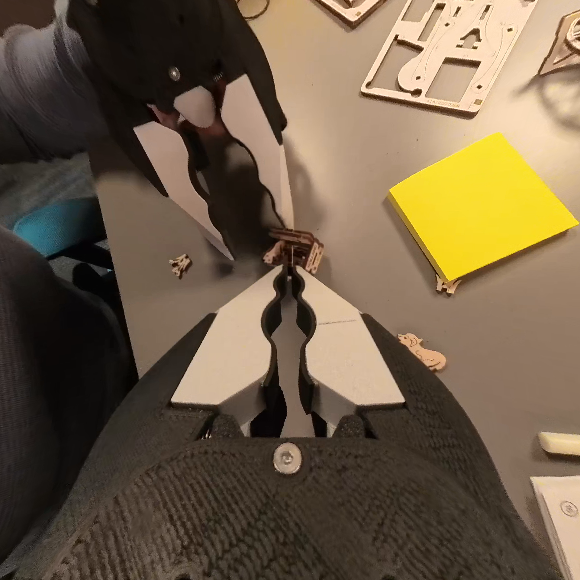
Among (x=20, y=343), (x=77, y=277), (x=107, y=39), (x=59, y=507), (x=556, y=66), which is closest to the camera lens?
(x=107, y=39)

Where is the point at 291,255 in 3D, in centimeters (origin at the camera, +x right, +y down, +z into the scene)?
(0.1, -2.5, 17.5)

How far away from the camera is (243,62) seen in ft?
0.446

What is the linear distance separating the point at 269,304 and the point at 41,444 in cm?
26.2

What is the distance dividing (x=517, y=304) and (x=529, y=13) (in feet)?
0.686

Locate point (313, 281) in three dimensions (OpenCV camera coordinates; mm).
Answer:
(11, -4, 116)

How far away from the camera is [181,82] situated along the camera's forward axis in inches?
5.40

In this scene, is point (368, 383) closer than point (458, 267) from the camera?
Yes

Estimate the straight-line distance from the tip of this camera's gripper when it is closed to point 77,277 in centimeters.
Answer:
41.5

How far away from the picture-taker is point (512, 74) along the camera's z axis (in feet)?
0.566

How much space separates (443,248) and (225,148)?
211 millimetres

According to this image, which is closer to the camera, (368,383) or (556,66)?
(368,383)

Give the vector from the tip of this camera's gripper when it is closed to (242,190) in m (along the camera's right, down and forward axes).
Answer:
(-0.043, -0.078, 0.069)

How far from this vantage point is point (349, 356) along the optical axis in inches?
3.07

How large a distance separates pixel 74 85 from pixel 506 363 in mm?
410

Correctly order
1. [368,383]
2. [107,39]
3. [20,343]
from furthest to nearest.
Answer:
[20,343] → [107,39] → [368,383]

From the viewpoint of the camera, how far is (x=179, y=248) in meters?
0.231

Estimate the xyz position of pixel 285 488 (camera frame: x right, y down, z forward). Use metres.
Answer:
(-0.001, 0.038, 0.046)

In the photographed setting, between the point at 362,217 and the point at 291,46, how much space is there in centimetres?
19.1

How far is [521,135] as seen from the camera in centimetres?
16.5

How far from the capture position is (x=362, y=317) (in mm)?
95

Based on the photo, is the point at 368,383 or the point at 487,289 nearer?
the point at 368,383

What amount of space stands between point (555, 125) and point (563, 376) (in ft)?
0.524

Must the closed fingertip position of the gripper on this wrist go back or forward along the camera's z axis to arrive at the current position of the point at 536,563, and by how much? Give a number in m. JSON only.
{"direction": "back", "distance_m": 0.113}

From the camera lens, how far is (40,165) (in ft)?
4.909

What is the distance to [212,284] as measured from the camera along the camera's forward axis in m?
0.214

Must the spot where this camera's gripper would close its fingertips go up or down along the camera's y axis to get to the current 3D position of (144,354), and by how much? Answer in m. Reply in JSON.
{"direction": "down", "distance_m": 0.072}
